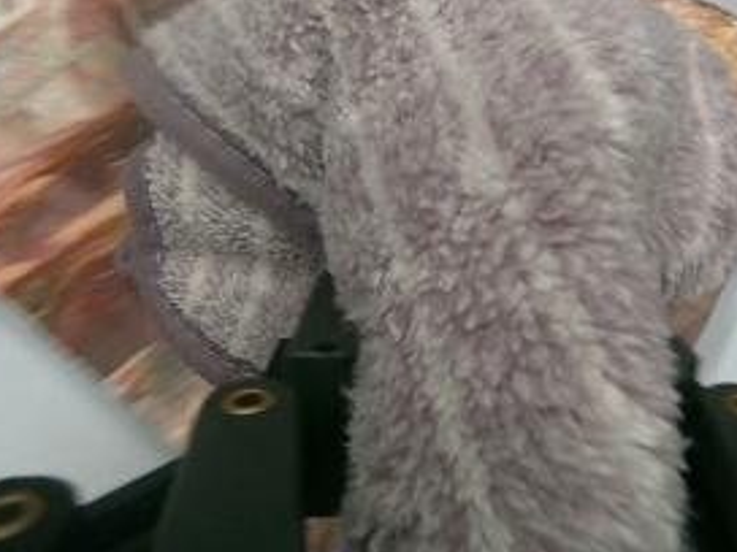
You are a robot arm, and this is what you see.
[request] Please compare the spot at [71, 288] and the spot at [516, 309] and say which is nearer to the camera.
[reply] the spot at [516, 309]
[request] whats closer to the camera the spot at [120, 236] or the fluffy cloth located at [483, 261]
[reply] the fluffy cloth located at [483, 261]
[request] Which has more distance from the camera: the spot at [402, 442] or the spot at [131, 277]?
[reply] the spot at [131, 277]
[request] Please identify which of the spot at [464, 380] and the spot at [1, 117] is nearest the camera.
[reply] the spot at [464, 380]
